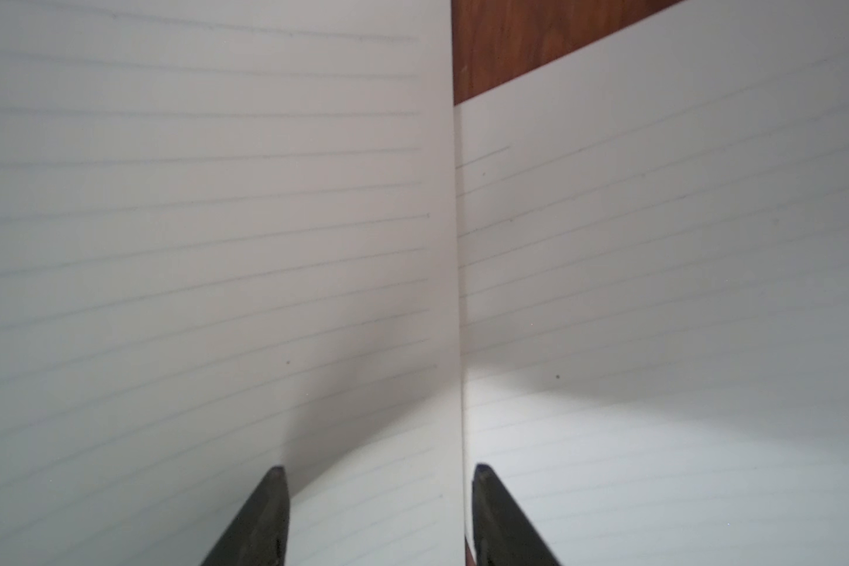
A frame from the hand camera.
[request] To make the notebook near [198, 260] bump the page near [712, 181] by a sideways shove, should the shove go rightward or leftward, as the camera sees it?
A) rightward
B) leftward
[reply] A
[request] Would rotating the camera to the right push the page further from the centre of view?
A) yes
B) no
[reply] B
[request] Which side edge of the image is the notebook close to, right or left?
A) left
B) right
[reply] A
